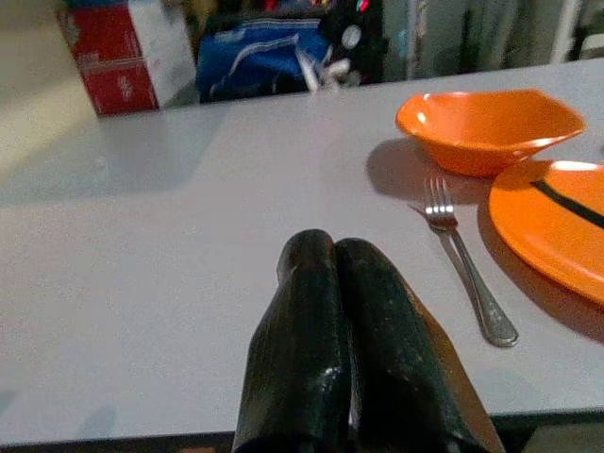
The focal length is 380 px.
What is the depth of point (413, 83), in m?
0.702
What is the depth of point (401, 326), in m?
0.062
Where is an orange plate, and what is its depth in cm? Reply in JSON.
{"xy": [550, 236], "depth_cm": 29.0}
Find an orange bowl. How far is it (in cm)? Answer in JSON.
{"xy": [477, 134], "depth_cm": 43.6}
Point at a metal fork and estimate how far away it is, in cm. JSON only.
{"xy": [500, 332], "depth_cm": 22.7}
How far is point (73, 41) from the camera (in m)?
0.696
